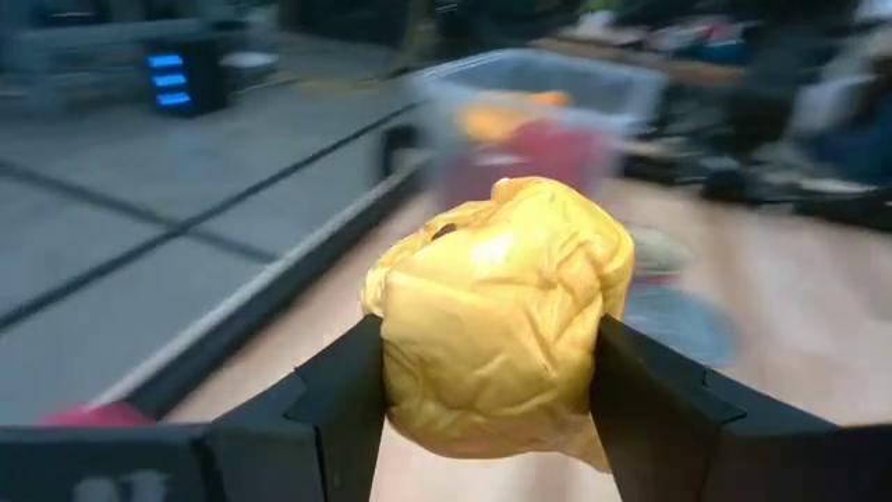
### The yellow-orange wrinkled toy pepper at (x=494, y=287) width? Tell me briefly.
Just about 0.054 meters.

